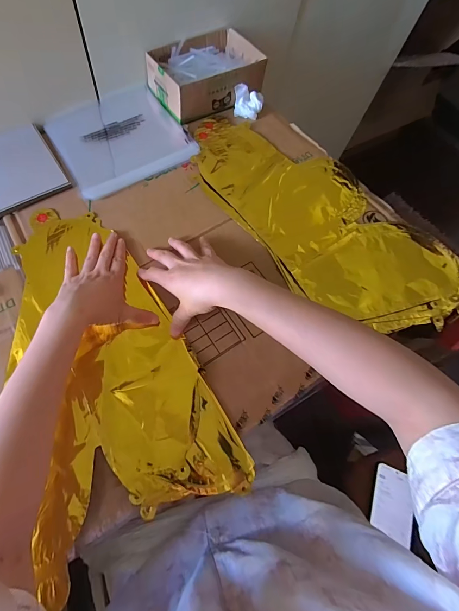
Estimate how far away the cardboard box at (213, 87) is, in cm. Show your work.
Edges: (151, 92), (265, 54)
Real size ≈ 22.7 cm
Size in the image = √((265 − 151)² + (92 − 54)²) = 120 px
Focal length ≈ 320 px
Depth = focal length × real size ÷ size in the image = 320 × 22.7 ÷ 120 = 60.5 cm
